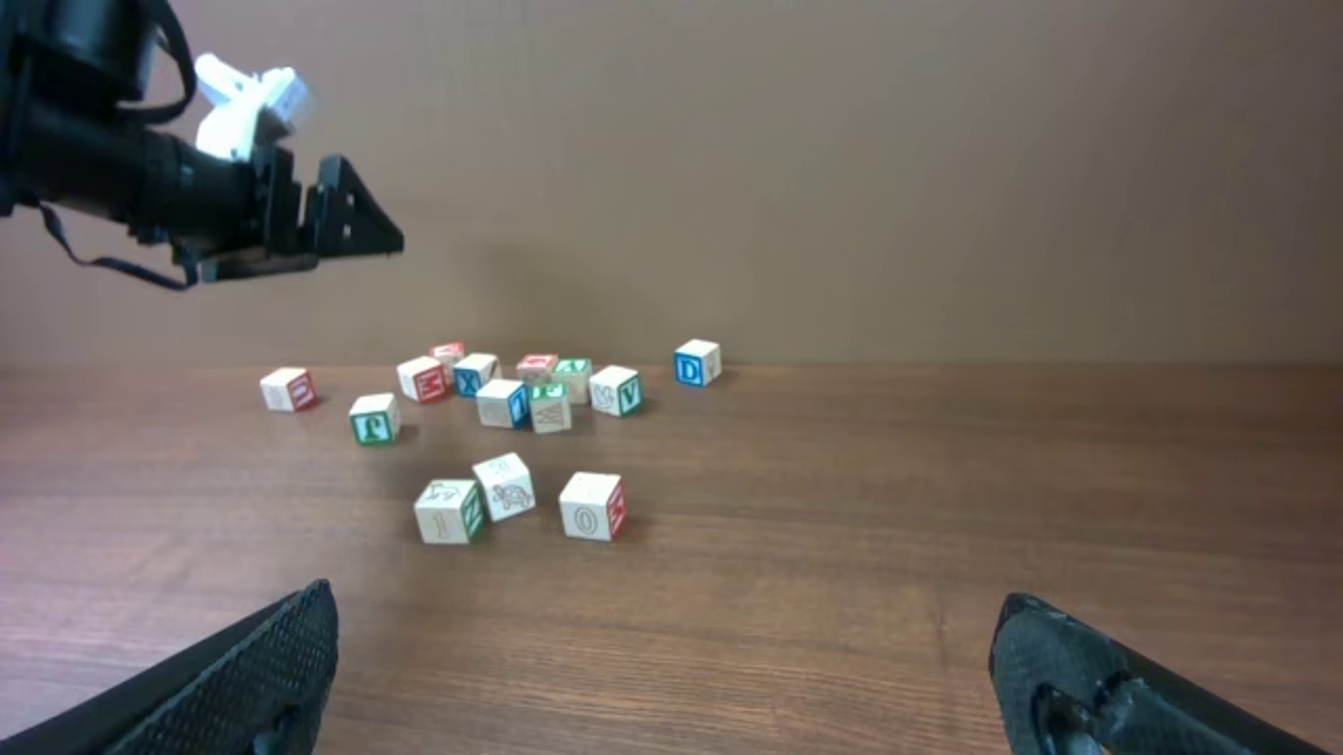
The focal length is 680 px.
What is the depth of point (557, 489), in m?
0.468
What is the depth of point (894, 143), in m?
0.533
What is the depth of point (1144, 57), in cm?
47.8
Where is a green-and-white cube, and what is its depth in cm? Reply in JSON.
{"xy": [552, 418], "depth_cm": 54.6}
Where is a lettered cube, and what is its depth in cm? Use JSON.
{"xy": [450, 510], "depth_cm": 41.1}
